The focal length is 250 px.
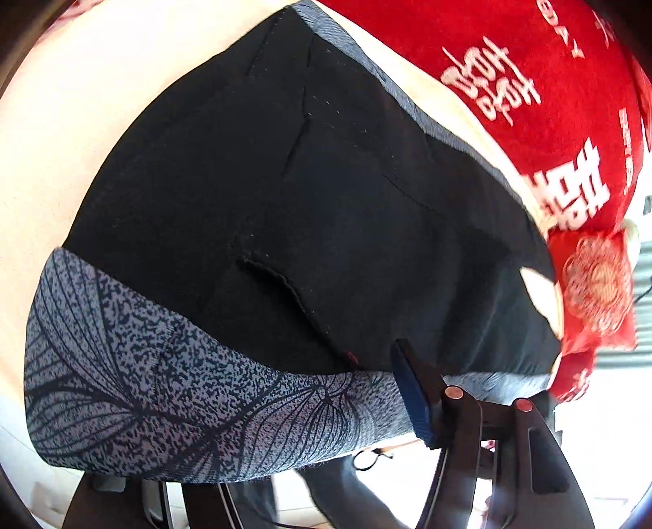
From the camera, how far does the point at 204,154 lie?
0.316 feet

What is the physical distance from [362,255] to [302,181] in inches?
2.17

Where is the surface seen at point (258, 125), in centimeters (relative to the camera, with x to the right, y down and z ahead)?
(-3.7, -8.2, 11.4)

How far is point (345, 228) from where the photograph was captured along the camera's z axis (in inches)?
5.63

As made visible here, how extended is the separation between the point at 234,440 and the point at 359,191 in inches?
5.96

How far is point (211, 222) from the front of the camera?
0.097 metres

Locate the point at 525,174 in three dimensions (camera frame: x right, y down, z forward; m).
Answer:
(0.524, -0.278, 0.474)

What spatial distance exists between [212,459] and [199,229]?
9.2 centimetres

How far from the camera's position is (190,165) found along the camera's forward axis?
9.2 centimetres

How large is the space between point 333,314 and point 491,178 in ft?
1.119

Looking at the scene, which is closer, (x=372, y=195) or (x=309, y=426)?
(x=309, y=426)

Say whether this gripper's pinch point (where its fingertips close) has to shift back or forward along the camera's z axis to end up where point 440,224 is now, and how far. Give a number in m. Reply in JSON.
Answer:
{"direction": "forward", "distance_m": 0.072}

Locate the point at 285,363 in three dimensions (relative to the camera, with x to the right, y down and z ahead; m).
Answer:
(-0.019, 0.039, 0.112)

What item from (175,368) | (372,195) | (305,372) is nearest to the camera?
(175,368)

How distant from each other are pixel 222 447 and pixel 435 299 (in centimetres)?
16.9

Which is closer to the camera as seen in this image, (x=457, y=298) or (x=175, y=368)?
(x=175, y=368)

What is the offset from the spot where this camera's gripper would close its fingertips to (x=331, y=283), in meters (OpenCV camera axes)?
(0.003, -0.033, 0.003)

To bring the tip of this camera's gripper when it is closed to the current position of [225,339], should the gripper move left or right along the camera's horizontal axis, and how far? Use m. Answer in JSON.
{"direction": "left", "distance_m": 0.042}

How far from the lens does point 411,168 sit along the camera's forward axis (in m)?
0.200

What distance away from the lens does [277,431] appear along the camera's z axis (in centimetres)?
9.2

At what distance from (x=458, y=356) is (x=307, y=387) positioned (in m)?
0.134

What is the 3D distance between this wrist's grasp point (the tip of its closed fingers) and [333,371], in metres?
0.015

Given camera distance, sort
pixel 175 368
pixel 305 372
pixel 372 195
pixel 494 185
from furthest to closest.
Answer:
pixel 494 185 > pixel 372 195 > pixel 305 372 > pixel 175 368

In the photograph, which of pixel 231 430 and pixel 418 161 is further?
pixel 418 161

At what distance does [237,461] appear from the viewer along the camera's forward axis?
0.075m

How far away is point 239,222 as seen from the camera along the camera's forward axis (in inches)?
4.18

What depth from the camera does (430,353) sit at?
168mm
